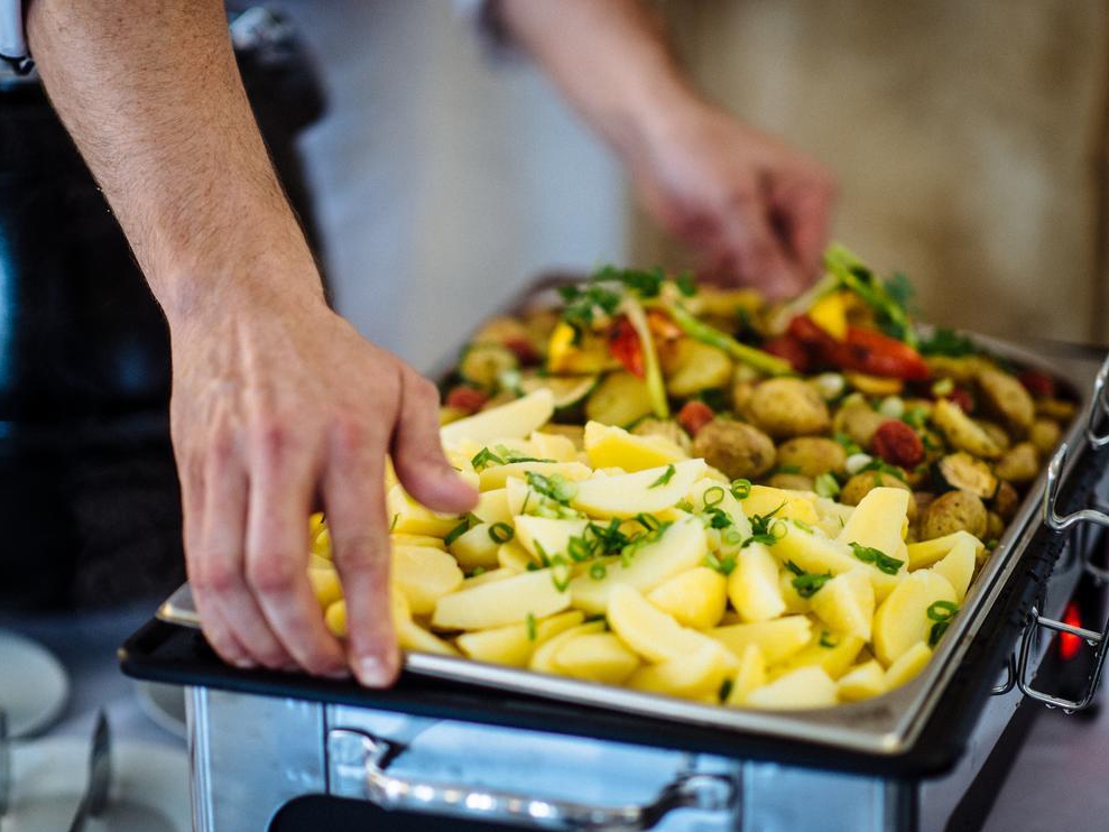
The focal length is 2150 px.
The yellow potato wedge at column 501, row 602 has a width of 22 mm.
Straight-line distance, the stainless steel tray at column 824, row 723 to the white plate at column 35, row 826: 521 mm.
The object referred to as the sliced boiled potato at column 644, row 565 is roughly 70 mm long.
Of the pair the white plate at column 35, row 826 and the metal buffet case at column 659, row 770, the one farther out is the white plate.
